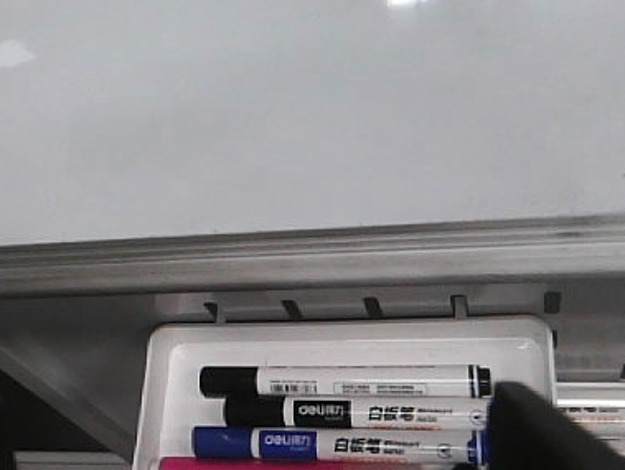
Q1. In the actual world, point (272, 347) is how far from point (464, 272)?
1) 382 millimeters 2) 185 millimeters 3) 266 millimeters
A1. 2) 185 millimeters

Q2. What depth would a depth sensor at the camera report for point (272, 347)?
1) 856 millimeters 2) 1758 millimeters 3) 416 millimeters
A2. 3) 416 millimeters

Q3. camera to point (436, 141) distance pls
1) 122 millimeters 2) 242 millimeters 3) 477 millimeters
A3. 2) 242 millimeters

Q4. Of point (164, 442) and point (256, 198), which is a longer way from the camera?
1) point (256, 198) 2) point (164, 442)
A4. 2) point (164, 442)

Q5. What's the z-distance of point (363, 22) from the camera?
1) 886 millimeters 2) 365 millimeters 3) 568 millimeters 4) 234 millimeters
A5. 4) 234 millimeters

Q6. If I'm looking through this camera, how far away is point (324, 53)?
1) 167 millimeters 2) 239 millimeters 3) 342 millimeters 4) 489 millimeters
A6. 2) 239 millimeters

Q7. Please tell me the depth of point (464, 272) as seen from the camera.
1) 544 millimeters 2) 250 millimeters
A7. 2) 250 millimeters

